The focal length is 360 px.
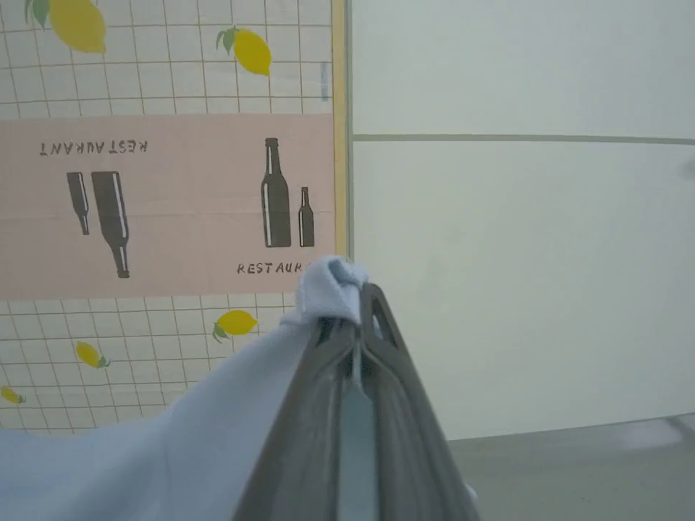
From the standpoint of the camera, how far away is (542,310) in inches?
34.83

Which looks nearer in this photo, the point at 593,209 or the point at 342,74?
the point at 342,74

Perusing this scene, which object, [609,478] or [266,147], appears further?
[609,478]

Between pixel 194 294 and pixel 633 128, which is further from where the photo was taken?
pixel 633 128

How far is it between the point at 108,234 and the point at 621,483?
1.342 meters

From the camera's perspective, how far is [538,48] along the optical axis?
709 mm

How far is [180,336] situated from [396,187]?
52.2cm

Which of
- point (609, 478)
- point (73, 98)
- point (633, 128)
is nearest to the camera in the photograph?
point (73, 98)

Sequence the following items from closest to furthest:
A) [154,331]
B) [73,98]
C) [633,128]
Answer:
[73,98], [154,331], [633,128]

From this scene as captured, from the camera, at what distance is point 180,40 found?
21.39 inches

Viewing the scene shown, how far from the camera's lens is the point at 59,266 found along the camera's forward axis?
0.601 meters

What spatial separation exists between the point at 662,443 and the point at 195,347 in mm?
1334

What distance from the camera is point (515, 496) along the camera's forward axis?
919mm

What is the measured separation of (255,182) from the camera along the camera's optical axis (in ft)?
1.993

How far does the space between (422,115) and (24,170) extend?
28.17 inches

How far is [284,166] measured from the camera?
606mm

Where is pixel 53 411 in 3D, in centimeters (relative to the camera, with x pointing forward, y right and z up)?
(66.4, -56.6, -29.1)

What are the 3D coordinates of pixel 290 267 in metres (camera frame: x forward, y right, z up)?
(0.647, -0.102, -0.012)

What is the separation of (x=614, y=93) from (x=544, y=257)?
14.99 inches

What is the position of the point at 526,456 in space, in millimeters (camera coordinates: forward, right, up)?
(981, 497, -543)

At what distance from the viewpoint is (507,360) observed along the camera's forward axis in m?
0.914

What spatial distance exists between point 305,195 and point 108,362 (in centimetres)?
47.9

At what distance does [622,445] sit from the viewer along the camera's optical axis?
1.041 meters
